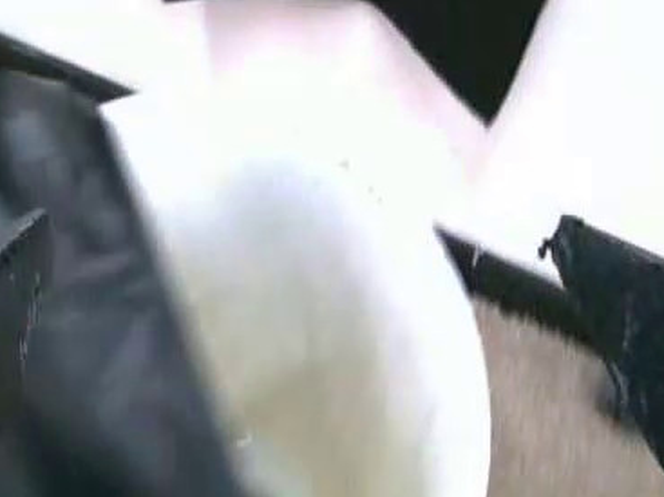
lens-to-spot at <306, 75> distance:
21.7 inches
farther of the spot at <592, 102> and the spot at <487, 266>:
the spot at <487, 266>
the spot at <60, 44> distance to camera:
24.4 inches
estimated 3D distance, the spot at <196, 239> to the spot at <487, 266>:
13.7 inches
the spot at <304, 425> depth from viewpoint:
15.6 inches
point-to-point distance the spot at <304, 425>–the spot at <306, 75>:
10.3 inches
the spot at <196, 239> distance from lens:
14.3 inches
